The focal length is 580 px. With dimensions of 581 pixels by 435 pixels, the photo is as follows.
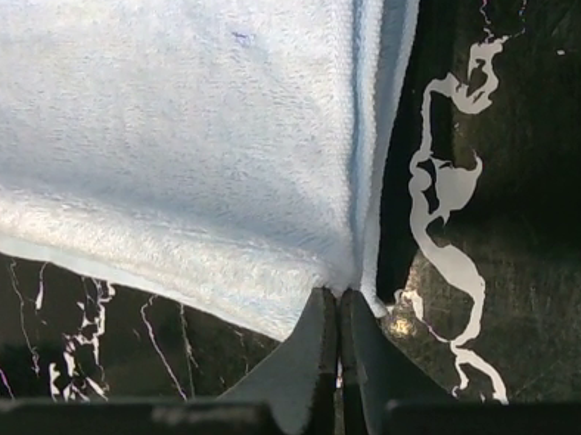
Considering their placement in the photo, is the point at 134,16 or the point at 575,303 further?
the point at 134,16

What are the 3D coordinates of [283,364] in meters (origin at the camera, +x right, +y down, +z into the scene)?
(-0.001, 0.024, 0.095)

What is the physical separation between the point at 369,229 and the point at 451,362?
0.06 metres

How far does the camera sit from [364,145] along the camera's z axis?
161mm

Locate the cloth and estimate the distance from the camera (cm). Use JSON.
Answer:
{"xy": [120, 61], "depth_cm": 21.1}

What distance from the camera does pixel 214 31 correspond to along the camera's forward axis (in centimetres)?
18.6

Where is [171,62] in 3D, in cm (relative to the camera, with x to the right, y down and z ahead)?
(-3.9, -5.2, 19.9)

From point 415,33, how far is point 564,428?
0.498ft

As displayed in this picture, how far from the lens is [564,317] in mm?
169

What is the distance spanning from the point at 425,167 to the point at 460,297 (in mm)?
44

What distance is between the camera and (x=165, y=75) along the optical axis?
202mm

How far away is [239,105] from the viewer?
7.39 inches

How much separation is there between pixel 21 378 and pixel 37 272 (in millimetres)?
82

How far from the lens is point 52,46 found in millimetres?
228

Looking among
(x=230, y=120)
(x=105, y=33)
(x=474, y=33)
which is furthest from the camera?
(x=105, y=33)

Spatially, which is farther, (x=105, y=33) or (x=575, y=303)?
(x=105, y=33)

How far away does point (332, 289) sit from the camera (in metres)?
0.16

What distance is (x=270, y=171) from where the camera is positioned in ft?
0.60
